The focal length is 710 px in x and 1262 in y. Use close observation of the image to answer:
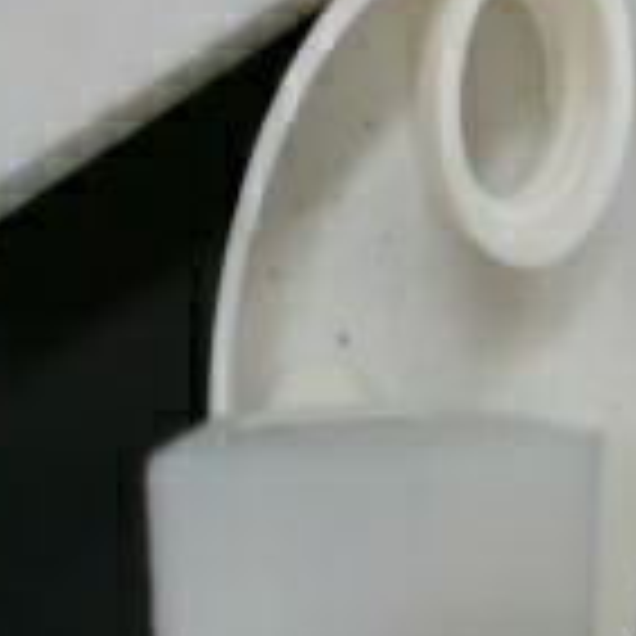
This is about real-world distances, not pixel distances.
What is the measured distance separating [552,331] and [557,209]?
0.02 m

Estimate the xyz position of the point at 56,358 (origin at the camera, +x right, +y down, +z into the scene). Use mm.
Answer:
(-53, 5, 144)

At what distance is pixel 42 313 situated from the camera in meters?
0.14

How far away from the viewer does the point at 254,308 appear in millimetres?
135

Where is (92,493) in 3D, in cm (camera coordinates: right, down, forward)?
(-4.7, 2.1, 14.6)

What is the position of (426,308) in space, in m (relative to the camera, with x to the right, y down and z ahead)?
(0.022, -0.001, 0.147)

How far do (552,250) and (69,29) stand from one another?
3.38 inches

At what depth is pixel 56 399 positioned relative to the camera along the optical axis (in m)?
0.14

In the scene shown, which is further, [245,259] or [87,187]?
[87,187]

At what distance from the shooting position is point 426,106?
0.438 feet

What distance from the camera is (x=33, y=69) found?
0.11 metres

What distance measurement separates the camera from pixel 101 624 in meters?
0.15

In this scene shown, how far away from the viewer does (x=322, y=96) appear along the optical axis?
137mm

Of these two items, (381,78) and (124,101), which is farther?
(381,78)

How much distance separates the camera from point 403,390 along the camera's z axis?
0.15m

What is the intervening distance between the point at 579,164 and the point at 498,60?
0.067ft

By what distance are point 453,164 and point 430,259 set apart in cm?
2.1

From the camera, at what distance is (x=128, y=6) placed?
0.375 ft

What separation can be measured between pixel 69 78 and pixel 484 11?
0.256 feet

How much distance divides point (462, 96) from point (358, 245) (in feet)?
0.09

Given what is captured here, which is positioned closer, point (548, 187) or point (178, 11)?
point (178, 11)
